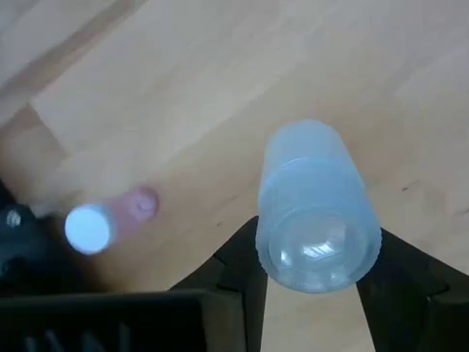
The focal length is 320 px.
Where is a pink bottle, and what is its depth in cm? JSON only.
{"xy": [102, 223], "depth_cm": 17.6}
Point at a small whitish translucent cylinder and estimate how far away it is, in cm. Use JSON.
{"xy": [319, 233], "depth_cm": 7.5}
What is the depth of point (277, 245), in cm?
7.5
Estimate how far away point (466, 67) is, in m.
0.200
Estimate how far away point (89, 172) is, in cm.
23.9
